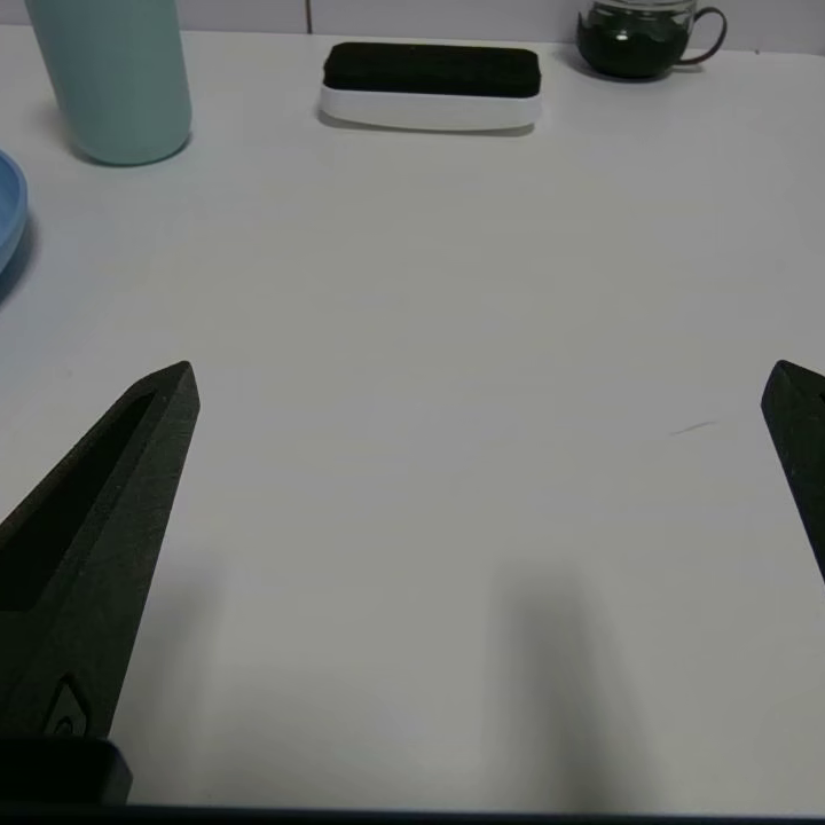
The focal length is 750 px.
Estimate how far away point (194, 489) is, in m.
0.236
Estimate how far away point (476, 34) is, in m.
0.557
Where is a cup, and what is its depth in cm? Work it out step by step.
Position in the image: (110, 44)
Edge pixels: (53, 86), (184, 67)
Span in pixels = √((184 - 53)² + (86 - 67)²) = 132 px
Real span ≈ 6.5 cm
Distance = focal length × real span / span in pixels = 750 × 6.5 / 132 = 36.9 cm
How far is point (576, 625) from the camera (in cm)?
20.4
